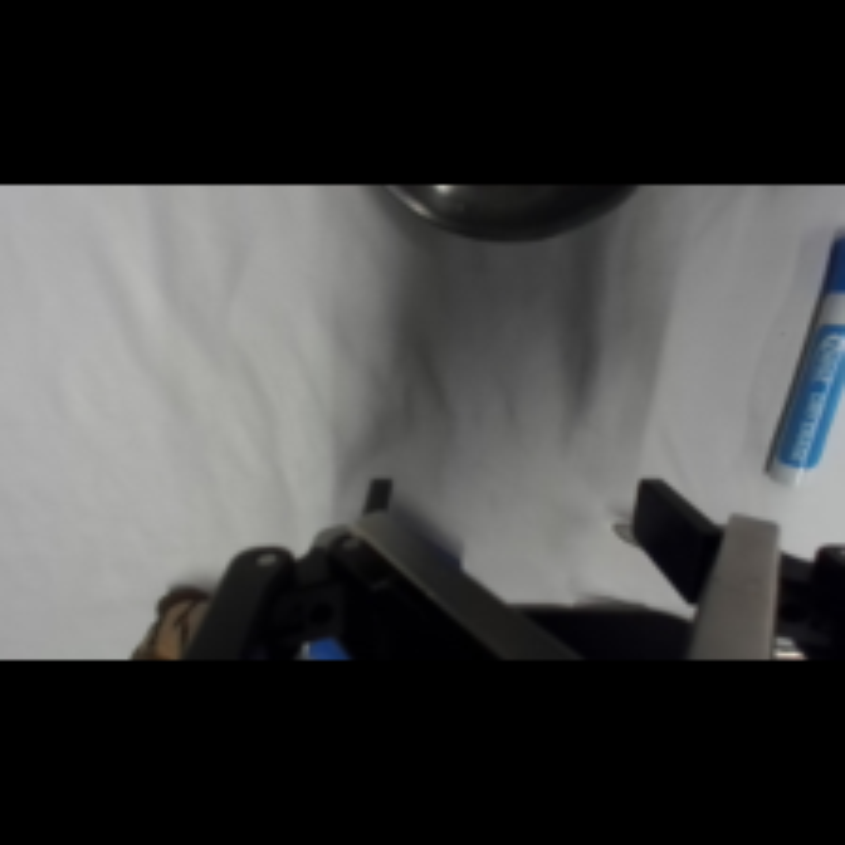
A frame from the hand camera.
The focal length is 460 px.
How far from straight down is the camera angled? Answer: Roughly 16°.
